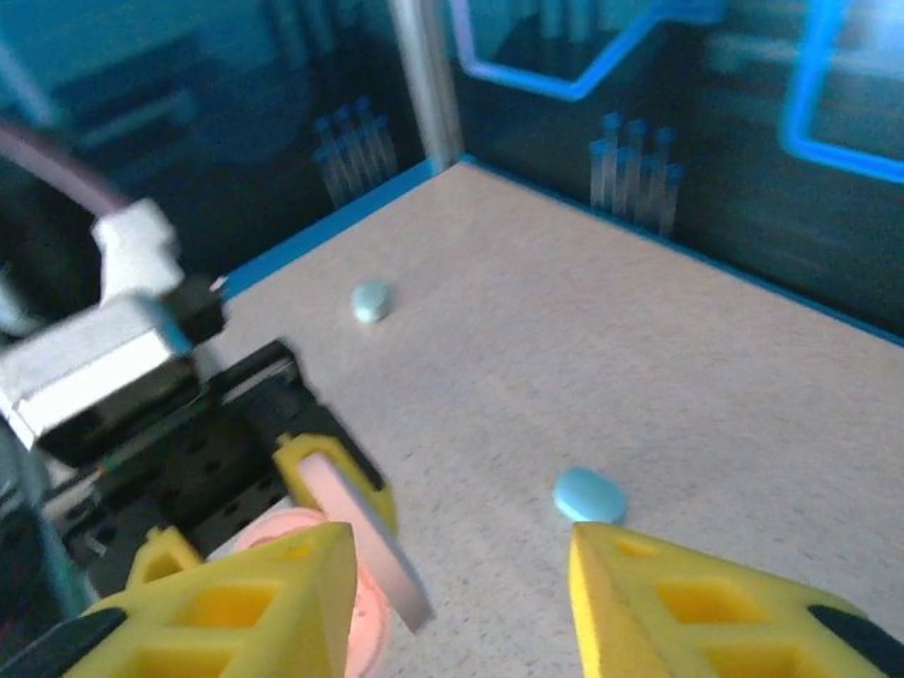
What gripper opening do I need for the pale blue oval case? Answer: 1.9 in
